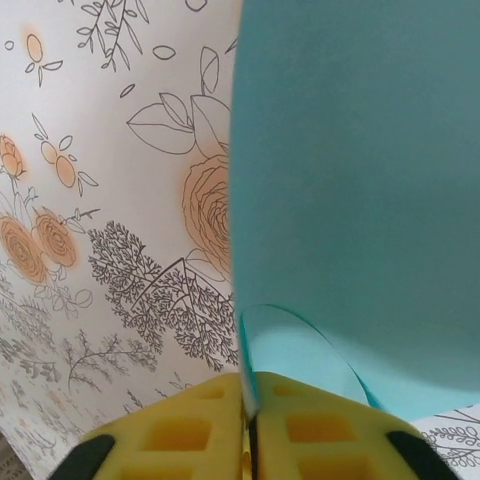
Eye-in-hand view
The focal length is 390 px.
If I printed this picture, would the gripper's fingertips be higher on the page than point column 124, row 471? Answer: Yes.
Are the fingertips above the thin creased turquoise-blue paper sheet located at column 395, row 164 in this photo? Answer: No.
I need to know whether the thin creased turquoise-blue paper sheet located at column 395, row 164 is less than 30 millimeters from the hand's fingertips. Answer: No.
